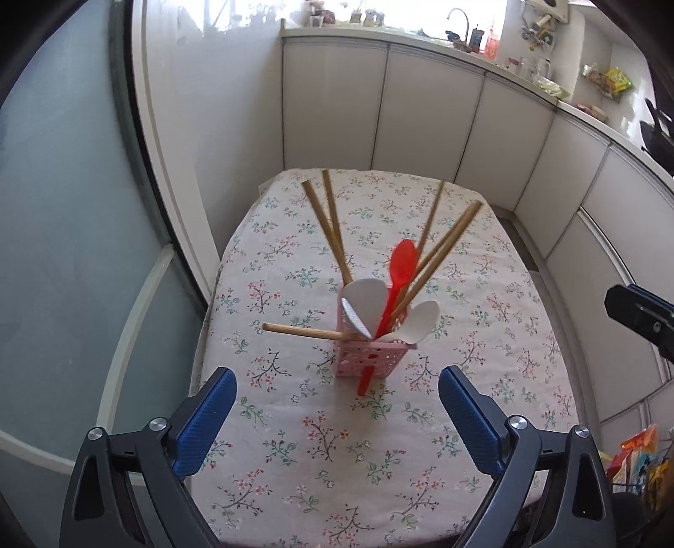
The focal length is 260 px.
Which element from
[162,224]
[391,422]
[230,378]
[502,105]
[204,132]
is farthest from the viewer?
[502,105]

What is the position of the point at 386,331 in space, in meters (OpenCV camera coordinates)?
(0.051, 0.038, 0.274)

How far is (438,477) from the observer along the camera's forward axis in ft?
0.781

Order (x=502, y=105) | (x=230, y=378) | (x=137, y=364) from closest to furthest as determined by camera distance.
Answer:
(x=230, y=378), (x=137, y=364), (x=502, y=105)

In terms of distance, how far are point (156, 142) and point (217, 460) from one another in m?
0.343

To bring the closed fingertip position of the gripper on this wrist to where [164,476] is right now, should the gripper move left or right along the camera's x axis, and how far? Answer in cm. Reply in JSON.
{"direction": "left", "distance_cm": 4.3}

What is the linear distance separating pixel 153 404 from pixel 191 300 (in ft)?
0.506

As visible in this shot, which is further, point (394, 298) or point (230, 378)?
point (394, 298)

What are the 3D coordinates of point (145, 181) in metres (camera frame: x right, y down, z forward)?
(-0.193, -0.115, 0.188)

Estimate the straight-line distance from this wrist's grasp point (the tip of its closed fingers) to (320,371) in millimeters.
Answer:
195

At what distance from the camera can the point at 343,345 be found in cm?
23.4

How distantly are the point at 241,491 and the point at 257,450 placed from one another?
5.6 centimetres

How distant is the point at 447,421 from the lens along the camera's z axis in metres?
0.282

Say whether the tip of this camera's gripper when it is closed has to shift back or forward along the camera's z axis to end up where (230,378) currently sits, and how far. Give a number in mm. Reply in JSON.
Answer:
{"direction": "back", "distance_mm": 27}

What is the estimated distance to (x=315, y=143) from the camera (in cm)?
98.2

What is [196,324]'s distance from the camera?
340 millimetres

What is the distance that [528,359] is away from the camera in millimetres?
339

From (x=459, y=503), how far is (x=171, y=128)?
1.750 ft

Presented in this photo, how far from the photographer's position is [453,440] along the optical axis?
0.267 metres

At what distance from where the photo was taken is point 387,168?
105.0 centimetres

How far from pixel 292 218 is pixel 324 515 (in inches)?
19.48

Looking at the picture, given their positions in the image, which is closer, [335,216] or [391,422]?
[335,216]

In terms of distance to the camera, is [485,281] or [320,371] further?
[485,281]

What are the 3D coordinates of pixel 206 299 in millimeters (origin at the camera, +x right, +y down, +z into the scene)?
(-190, 5, 340)

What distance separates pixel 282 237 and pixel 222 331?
0.695 feet

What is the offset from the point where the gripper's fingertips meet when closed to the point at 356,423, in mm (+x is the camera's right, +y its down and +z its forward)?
(21, 113, 148)

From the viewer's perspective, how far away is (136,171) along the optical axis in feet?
0.571
